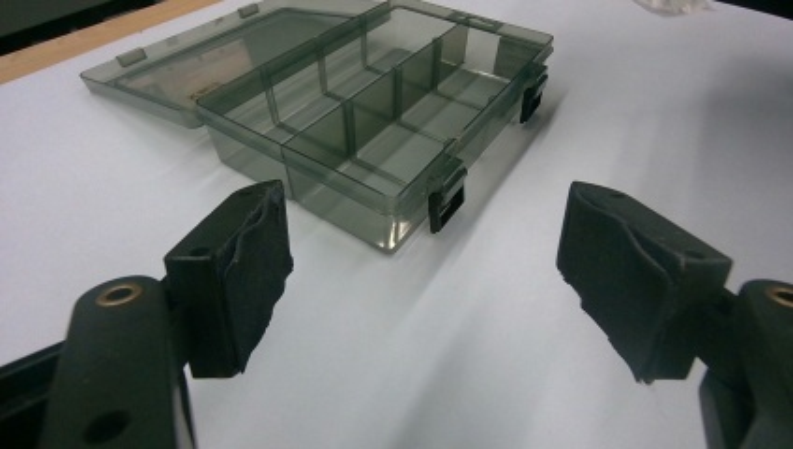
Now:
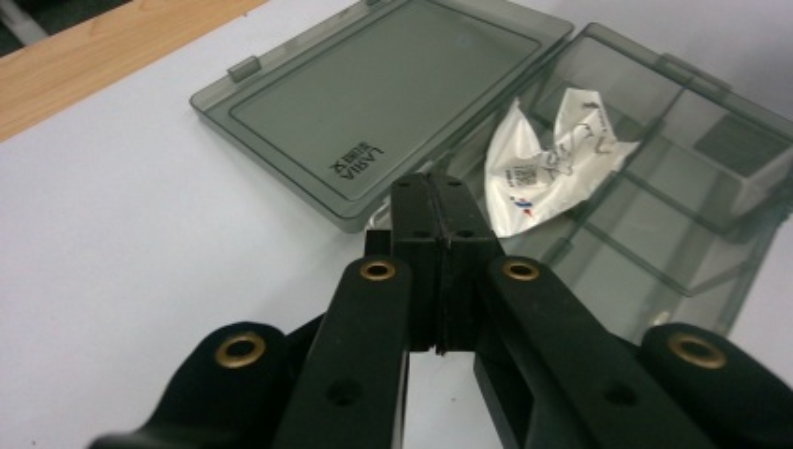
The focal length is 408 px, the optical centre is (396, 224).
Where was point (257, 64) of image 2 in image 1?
[142, 53]
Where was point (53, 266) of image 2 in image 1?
out of view
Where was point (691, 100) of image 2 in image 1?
[476, 35]
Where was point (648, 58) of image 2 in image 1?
[442, 13]
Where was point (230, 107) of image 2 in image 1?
[115, 78]
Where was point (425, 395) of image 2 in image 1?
hidden
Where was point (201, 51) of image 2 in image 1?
[97, 51]
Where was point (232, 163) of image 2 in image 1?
[112, 113]
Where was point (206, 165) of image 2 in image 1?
[89, 115]
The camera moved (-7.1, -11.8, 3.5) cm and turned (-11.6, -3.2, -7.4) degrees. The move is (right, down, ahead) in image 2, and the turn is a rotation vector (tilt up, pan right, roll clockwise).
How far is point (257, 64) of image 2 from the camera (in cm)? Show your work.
Match in image 1: (142, 53)
Lens distortion: small
With the camera's turn undone = (142, 53) rotated by (11.6, 3.2, 7.4) degrees = (175, -81)
Parallax in y = -81 - 64 = -145 px
Pixels from centre = -81 - 224 = -305 px
Depth = (focal length * move down - pixels from centre * move ahead) / parallax = (408 * (-11.8) - (-305) * 3.5) / (-145) = (-4814.4 - (-1067.5)) / (-145) = -3746.9 / (-145) = 25.8 cm
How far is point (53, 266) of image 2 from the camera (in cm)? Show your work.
Match in image 1: out of view, so can't triangulate
Depth by eye ~ 18.6 cm
